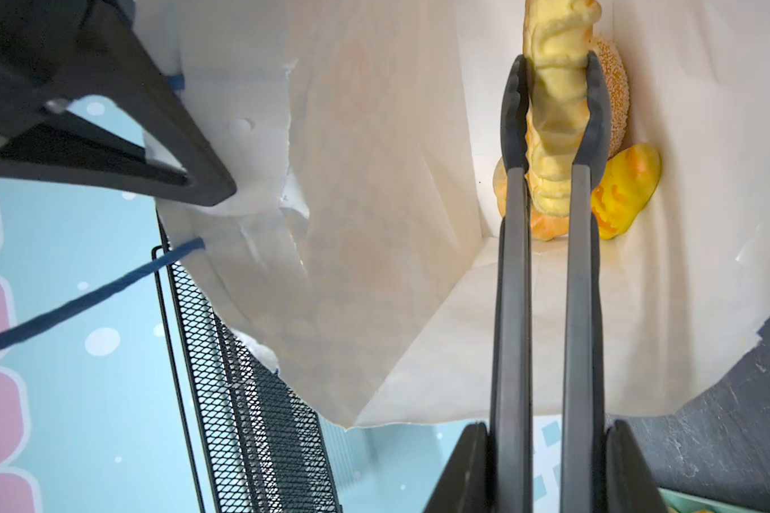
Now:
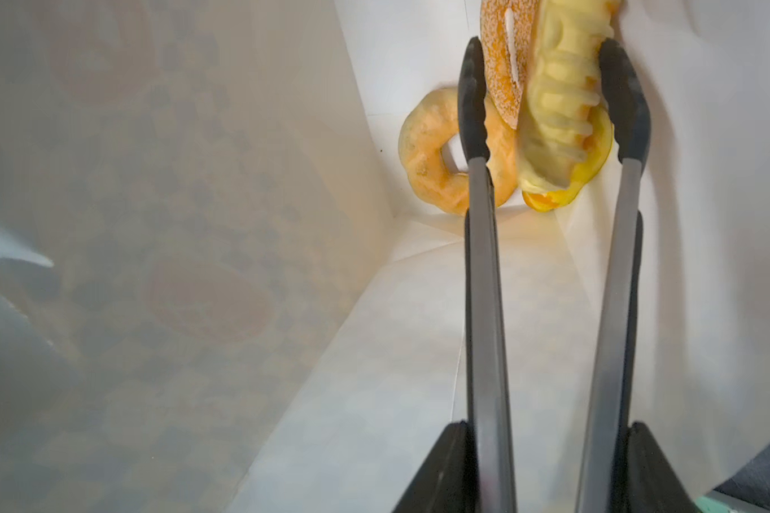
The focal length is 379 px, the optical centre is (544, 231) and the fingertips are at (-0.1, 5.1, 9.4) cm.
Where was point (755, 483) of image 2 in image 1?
out of view
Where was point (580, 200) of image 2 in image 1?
[633, 227]
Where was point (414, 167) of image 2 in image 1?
[502, 195]
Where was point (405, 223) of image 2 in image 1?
[491, 242]
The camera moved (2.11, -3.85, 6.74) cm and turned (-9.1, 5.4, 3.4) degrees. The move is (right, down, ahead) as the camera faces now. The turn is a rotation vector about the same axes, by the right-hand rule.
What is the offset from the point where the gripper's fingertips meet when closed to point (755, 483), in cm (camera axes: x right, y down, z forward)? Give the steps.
Match in image 1: out of view, so can't triangulate
Estimated depth ≈ 27.4 cm
Right of the camera ≈ 15.2 cm
Down from the camera ≈ 17.1 cm
From the fingertips = (right, down, depth) − fingertips = (15.2, 17.1, 27.4) − (-0.1, 5.1, 9.4) = (15.3, 12.0, 18.0) cm
Would the fingertips close on that exact spot? no
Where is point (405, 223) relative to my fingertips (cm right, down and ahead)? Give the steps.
Match in image 1: (491, 242)
Lens distortion: small
Corrected for the turn = (491, 242) rotated by (9.1, -5.4, -3.4) degrees = (452, 185)
Shift in x = 452 − 405 = 47 px
Pixels from centre = 452 − 544 = -92 px
Depth = (focal length × move right − pixels from centre × move ahead) ÷ shift = (379 × 2.11 − (-92) × 6.74) ÷ 47 = (799.69 − (-620.08)) ÷ 47 = 1419.77 ÷ 47 = 30.2 cm
Right of the camera = (x − centre x) × depth ÷ focal length = (405 − 544) × 30.2 ÷ 379 = -11.1 cm
Down from the camera = (y − centre y) × depth ÷ focal length = (223 − 231) × 30.2 ÷ 379 = -0.6 cm
From the fingertips = (right, down, depth) − fingertips = (-11.1, -0.6, 30.2) − (-0.1, 5.1, 9.4) = (-11.0, -5.7, 20.8) cm
Would the fingertips close on that exact spot? no
